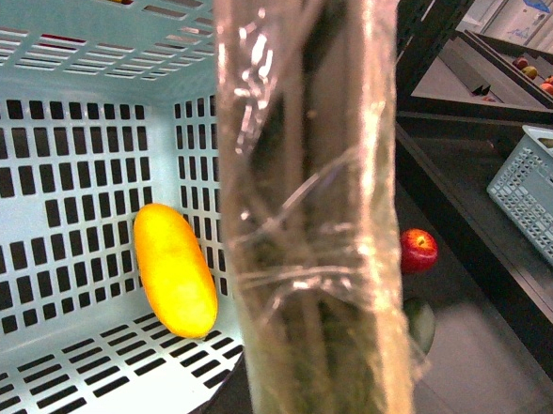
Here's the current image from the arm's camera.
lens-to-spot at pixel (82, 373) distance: 26.6 centimetres
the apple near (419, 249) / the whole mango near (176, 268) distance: 50.1 centimetres
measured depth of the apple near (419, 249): 67.4 centimetres
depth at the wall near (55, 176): 29.0 centimetres
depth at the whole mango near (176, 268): 30.8 centimetres
